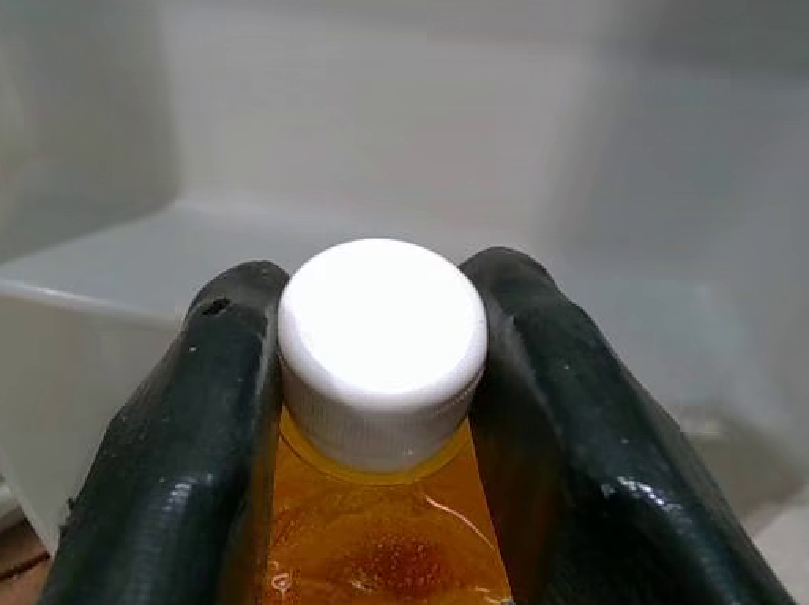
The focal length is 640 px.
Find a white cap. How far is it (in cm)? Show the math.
Location: (380, 319)
Edge pixels: (373, 240), (396, 469)
Span in pixels = √((396 − 373)² + (469 − 240)²) = 230 px
True span ≈ 3.0 cm
Distance from the camera = focal length × true span / span in pixels = 640 × 3.0 / 230 = 8.3 cm
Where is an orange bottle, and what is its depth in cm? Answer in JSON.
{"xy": [383, 545], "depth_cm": 10.1}
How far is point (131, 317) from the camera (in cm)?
23.6
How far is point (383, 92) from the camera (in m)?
0.218
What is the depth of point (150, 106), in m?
0.245
